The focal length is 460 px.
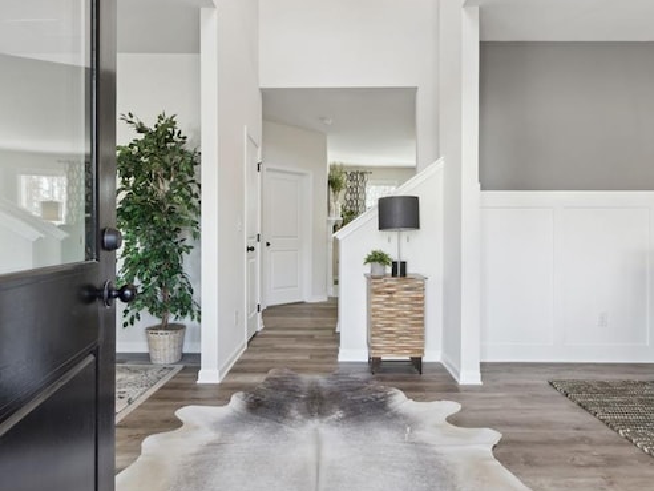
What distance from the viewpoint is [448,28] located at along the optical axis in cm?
372

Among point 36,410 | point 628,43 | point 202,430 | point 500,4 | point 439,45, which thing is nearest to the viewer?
point 36,410

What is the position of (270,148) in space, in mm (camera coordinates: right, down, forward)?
(-787, -1359, 6435)

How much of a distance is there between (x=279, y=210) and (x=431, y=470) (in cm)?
522

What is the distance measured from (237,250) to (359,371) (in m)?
1.41

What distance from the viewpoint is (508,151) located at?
12.5 feet

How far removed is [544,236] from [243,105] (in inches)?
111

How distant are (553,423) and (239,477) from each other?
5.54 feet

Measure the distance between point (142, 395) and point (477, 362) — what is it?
88.4 inches

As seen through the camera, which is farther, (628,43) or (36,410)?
(628,43)

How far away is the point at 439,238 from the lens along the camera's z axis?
3837mm

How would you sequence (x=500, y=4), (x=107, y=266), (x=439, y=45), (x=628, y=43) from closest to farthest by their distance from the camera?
(x=107, y=266)
(x=500, y=4)
(x=628, y=43)
(x=439, y=45)

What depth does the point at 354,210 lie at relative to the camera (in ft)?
32.1

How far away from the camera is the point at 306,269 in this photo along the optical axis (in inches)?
285

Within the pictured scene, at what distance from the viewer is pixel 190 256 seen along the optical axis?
4110 millimetres

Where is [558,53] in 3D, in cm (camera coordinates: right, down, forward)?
(195, -161, 378)

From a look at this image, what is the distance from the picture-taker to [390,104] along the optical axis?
5.26 m

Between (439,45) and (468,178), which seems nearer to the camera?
(468,178)

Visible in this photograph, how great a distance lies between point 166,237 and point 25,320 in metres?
3.03

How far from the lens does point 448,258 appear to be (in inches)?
143

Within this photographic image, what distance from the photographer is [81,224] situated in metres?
0.96

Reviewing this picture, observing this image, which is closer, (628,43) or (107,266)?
(107,266)

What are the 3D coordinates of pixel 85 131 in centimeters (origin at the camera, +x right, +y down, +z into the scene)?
(-50, -24, 97)
